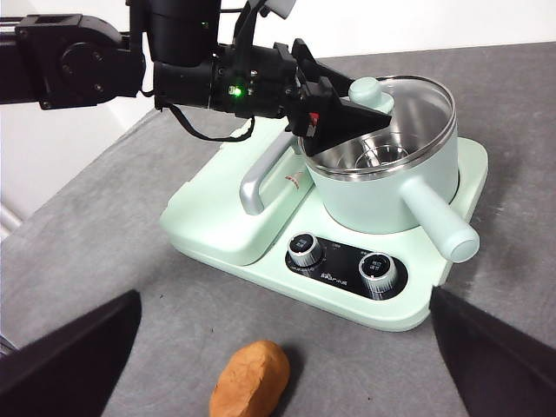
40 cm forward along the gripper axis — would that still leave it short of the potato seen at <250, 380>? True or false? false
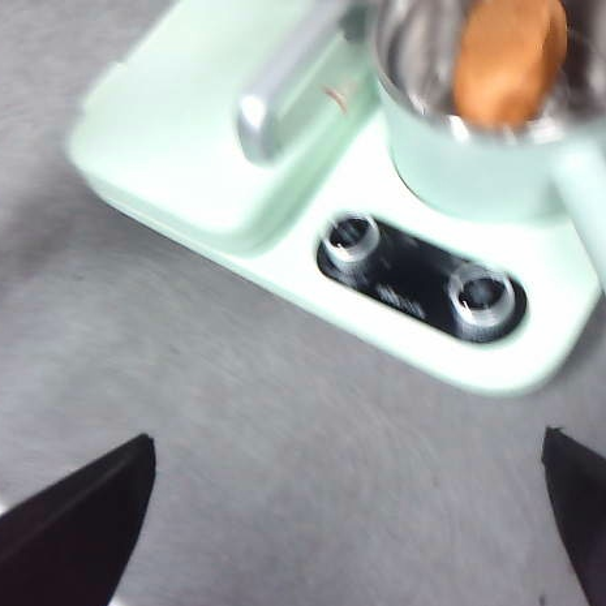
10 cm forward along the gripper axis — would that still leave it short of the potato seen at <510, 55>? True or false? true
